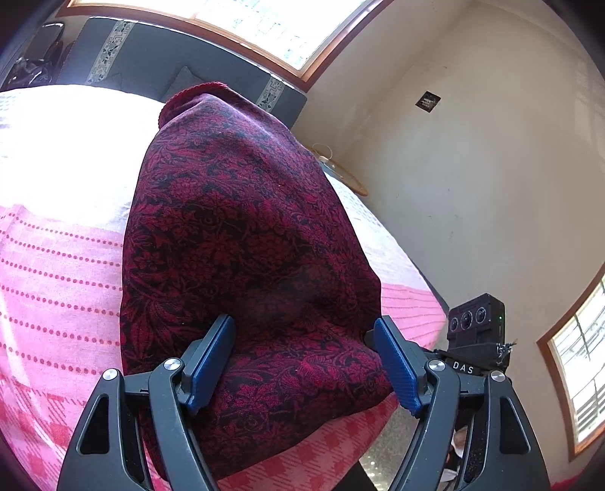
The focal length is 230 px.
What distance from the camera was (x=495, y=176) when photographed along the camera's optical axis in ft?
3.470

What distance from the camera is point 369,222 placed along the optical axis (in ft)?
2.197

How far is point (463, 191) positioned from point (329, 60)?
1301 millimetres

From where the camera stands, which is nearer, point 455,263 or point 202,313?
point 202,313

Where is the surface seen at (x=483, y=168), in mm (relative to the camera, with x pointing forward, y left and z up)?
(1114, -1167, 583)

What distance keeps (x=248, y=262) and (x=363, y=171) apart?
1.886 metres

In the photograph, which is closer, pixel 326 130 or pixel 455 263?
pixel 455 263

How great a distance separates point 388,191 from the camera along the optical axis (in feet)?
5.364

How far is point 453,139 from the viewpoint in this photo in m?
1.251

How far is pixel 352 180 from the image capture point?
1.593 meters

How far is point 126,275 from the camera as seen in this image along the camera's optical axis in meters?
0.100

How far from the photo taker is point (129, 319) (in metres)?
0.097

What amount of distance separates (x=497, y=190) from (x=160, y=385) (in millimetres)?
1670

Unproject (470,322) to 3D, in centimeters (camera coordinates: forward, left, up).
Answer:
(19.4, -17.6, -6.8)

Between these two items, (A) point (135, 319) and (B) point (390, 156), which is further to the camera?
(B) point (390, 156)

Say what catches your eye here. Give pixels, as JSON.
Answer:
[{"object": "garment", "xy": [242, 242]}]

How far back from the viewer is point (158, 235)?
104 millimetres

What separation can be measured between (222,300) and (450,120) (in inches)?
74.69
